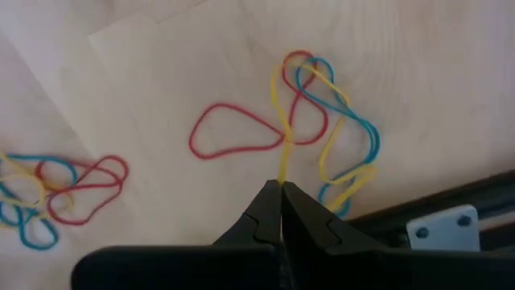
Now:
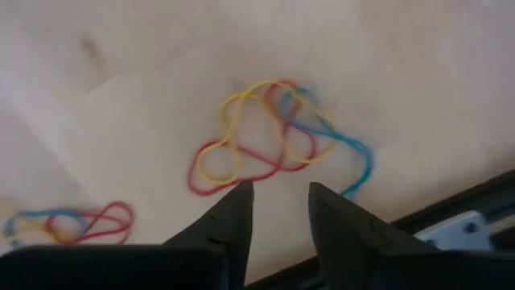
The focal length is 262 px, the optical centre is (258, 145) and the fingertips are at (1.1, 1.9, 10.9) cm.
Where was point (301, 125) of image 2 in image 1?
[314, 98]
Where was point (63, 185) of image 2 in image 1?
[59, 133]
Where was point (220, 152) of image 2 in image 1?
[226, 117]
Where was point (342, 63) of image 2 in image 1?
[366, 39]
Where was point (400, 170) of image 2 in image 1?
[404, 156]
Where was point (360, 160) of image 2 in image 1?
[367, 141]
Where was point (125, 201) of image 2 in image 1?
[119, 155]
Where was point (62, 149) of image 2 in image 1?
[59, 93]
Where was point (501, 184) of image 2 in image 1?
[500, 182]
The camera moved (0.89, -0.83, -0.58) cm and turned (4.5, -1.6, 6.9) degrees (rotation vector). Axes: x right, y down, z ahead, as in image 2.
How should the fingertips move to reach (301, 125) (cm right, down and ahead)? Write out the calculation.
In image 1: (314, 98)
Lens distortion: small
Corrected for the turn = (314, 98) rotated by (-4.5, 1.6, -6.9) degrees = (316, 112)
Parallax in x = 316 - 301 = 15 px
Pixels from centre = 316 - 258 = 58 px
Depth = (focal length * move right - pixels from centre * move ahead) / parallax = (262 * 0.89 - 58 * (-0.58)) / 15 = (233.18 - (-33.64)) / 15 = 266.82 / 15 = 17.8 cm
Right of the camera = (x - centre x) * depth / focal length = (301 - 258) * 17.8 / 262 = 2.9 cm
Down from the camera = (y - centre y) * depth / focal length = (125 - 145) * 17.8 / 262 = -1.4 cm
Offset = (right, down, depth) - fingertips = (2.9, -1.4, 17.8) - (1.1, 1.9, 10.9) = (1.8, -3.3, 6.9) cm
Is that point where the fingertips would close? no
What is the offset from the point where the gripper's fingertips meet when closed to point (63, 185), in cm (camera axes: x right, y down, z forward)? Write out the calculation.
In image 1: (59, 133)
Lens distortion: small
Corrected for the turn = (59, 133) rotated by (-4.5, 1.6, -6.9) degrees = (71, 177)
Parallax in x = 71 - 63 = 8 px, too small to triangulate
Depth ≈ 19.6 cm
Right of the camera ≈ -14.8 cm
Down from the camera ≈ 3.1 cm
Offset = (right, down, depth) - fingertips = (-14.8, 3.1, 19.6) - (1.1, 1.9, 10.9) = (-15.9, 1.2, 8.7) cm
Is that point where the fingertips would close? no
